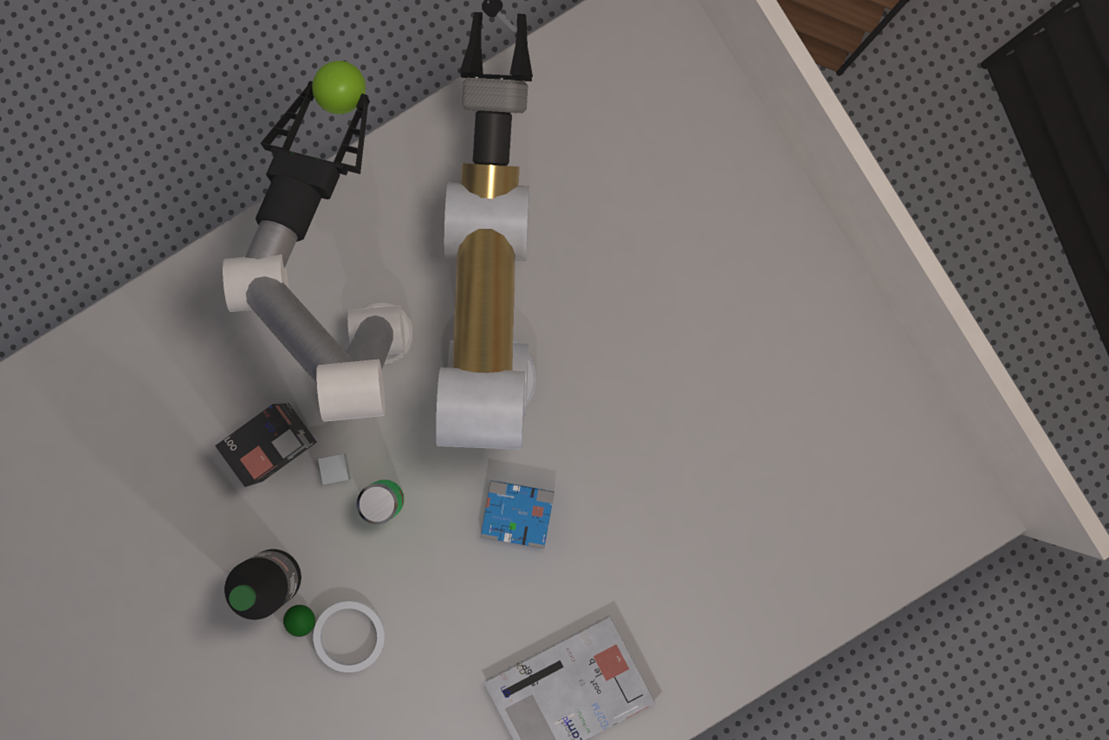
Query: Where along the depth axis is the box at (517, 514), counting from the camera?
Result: 2.96 m.
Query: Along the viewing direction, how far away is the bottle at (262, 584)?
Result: 2.76 m.
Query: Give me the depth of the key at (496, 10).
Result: 2.71 m.
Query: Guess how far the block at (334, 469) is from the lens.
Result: 2.95 m.
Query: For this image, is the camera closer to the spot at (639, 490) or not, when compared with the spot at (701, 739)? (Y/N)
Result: Y.
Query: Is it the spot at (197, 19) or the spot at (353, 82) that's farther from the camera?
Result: The spot at (197, 19).
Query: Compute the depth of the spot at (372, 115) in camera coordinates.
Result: 3.65 m.
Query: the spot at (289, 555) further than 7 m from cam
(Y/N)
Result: N.
